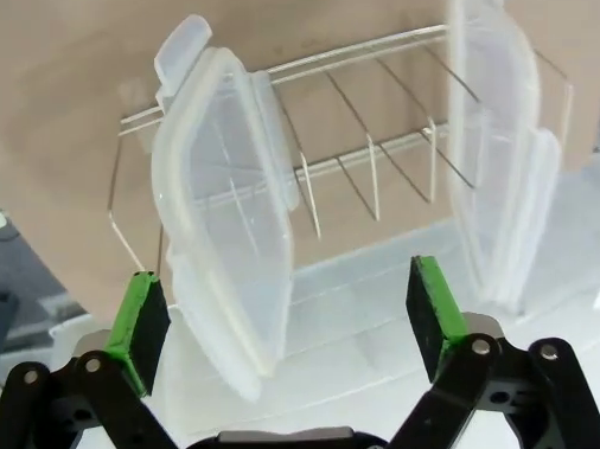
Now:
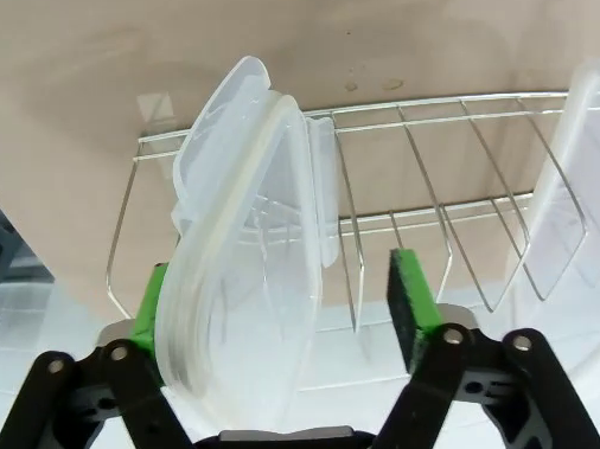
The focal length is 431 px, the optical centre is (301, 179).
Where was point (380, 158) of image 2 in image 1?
[313, 104]
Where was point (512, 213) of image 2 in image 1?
[440, 138]
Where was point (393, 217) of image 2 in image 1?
[339, 159]
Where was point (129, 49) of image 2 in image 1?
[106, 46]
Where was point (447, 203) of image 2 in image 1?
[382, 140]
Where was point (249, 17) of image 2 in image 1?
[192, 6]
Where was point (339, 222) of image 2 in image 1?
[294, 170]
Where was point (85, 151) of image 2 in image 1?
[77, 140]
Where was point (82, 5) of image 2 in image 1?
[66, 17]
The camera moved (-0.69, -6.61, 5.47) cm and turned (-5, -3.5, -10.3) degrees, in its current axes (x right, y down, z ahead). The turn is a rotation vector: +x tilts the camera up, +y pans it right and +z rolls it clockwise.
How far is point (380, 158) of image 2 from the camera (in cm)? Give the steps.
Same point in image 1: (313, 104)
Lens distortion: small
With the camera's turn undone = (313, 104) rotated by (5, 3.5, 10.3) degrees = (357, 70)
Shift in y = 70 − 158 = -88 px
Pixels from centre = 70 − 179 = -109 px
Depth = (focal length × move down − pixels from centre × move ahead) / shift = (431 × (-6.61) − (-109) × 5.47) / (-88) = (-2848.91 − (-596.23)) / (-88) = -2252.68 / (-88) = 25.6 cm
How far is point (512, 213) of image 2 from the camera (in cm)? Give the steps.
Same point in image 1: (440, 138)
Lens distortion: too large to triangulate
Depth ≈ 29.2 cm
